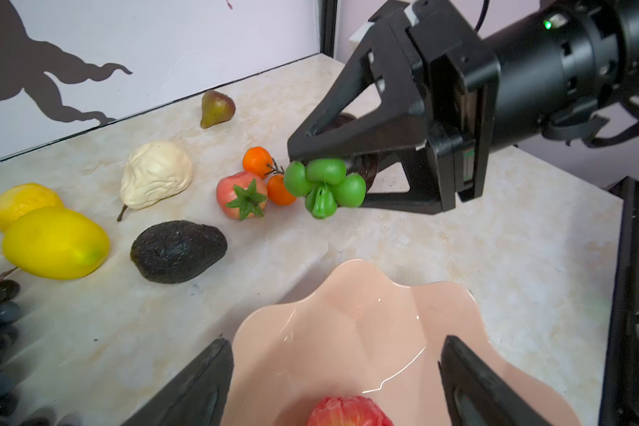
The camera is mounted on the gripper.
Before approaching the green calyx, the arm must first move four millimetres left and thirty-five millimetres up.
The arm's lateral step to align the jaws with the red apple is ten millimetres right.
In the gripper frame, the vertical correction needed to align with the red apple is eighty-five millimetres down.
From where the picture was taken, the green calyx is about one hundred forty-seven millimetres away.
